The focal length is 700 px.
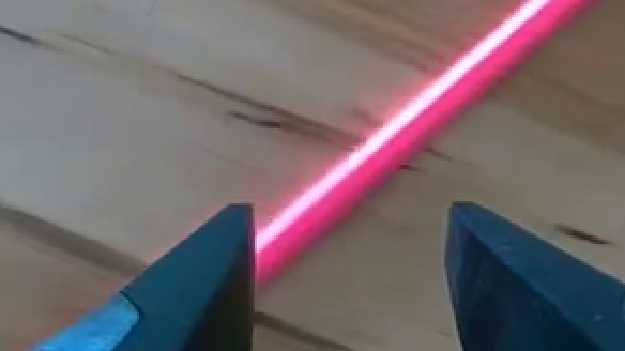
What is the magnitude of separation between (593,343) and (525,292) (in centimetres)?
1.3

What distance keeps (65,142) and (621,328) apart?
0.109 m

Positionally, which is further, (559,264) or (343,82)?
(343,82)

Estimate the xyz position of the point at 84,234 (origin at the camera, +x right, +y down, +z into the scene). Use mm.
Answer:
(-46, 12, 142)

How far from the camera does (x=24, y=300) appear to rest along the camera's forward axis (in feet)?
0.467

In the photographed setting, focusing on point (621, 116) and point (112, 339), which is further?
point (621, 116)

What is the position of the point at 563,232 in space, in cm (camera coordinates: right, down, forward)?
(5.2, 1.1, 14.5)

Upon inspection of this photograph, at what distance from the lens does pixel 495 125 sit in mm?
143

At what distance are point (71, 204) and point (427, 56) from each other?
0.079m

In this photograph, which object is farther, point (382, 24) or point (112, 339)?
point (382, 24)

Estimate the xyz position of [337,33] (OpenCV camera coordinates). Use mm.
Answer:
(5, -29, 140)

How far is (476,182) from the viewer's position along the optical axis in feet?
0.472

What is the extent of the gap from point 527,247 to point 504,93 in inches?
2.37

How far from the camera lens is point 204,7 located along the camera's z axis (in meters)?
0.139

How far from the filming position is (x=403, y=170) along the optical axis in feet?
0.470

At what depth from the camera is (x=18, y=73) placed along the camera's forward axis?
0.139m

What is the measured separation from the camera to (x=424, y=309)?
146mm

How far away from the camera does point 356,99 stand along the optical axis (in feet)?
0.465

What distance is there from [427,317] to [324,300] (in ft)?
0.070

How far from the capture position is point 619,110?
5.66 inches
